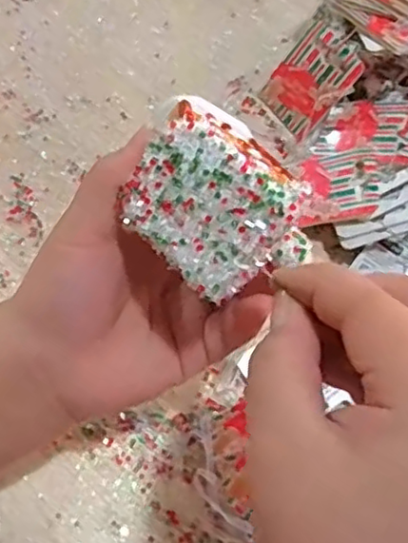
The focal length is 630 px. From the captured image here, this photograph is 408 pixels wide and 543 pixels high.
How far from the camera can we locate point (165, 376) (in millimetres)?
266

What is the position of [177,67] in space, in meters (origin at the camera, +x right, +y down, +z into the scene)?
(-0.019, -0.138, 0.418)

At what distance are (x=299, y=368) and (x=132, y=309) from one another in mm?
96

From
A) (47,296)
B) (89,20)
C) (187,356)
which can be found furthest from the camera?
(89,20)

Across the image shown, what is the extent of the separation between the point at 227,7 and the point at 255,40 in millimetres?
35

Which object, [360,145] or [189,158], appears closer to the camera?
[189,158]

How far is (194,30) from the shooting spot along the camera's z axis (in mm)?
430

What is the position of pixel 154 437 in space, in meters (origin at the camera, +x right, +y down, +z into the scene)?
(-0.026, 0.084, 0.324)

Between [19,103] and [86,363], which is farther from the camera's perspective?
[19,103]

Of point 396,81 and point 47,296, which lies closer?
point 47,296

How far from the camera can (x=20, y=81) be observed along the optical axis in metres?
0.397

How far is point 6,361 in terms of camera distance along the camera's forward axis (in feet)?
0.782

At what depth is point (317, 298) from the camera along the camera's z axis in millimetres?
194

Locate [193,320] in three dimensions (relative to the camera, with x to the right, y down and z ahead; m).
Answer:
(-0.005, 0.021, 0.268)

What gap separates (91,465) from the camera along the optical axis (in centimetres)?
31.5

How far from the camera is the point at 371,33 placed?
1.222ft

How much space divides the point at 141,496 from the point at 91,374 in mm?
94

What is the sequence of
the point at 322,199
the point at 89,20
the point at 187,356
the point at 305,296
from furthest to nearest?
the point at 89,20 > the point at 322,199 > the point at 187,356 > the point at 305,296

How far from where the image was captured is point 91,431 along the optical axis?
0.320 metres

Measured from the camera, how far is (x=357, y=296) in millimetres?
185

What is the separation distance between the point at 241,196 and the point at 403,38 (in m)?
0.221

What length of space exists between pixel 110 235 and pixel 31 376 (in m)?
0.064

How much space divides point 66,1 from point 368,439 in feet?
1.236
